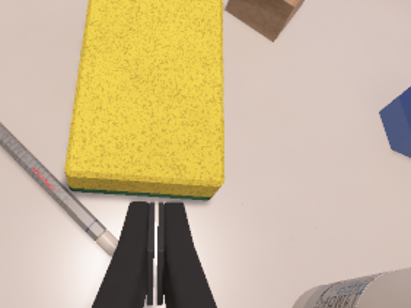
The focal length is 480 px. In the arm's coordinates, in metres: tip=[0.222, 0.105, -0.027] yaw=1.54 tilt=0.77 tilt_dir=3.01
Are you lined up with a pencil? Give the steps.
Pencil: pixel (46, 178)
Going straight down, the gripper lands at: (143, 250)
Error right in the picture ≈ -0.046 m
Error up in the picture ≈ 0.030 m
Picture right, in the arm's axes = (cos(yaw), sin(yaw)) = (cos(1.54), sin(1.54)) = (0.031, 1.000)
Picture up, in the arm's axes = (-sin(yaw), cos(yaw)) = (-1.000, 0.031)
Move = error right × picture right + error up × picture up = -0.046 × (0.031, 1.000) + 0.030 × (-1.000, 0.031) = (-0.031, -0.045) m
Target = tip + move = (0.222, 0.105) + (-0.031, -0.045) = (0.191, 0.060) m
Distance to move = √((-0.031)² + (-0.045)²) = 0.055 m
Lined up (within 0.02 m)? 0.055 ≥ 0.02, so no
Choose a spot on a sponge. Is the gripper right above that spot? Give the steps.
Sponge: pixel (149, 92)
Going straight down, the gripper lands at: (143, 250)
Error right in the picture ≈ -0.001 m
Error up in the picture ≈ 0.066 m
Picture right, in the arm's axes = (cos(yaw), sin(yaw)) = (cos(1.54), sin(1.54)) = (0.031, 1.000)
Picture up, in the arm's axes = (-sin(yaw), cos(yaw)) = (-1.000, 0.031)
Move = error right × picture right + error up × picture up = -0.001 × (0.031, 1.000) + 0.066 × (-1.000, 0.031) = (-0.066, 0.001) m
Target = tip + move = (0.222, 0.105) + (-0.066, 0.001) = (0.156, 0.106) m
Distance to move = √((-0.066)² + 0.001²) = 0.066 m
Lined up (within 0.02 m)? 0.066 ≥ 0.02, so no
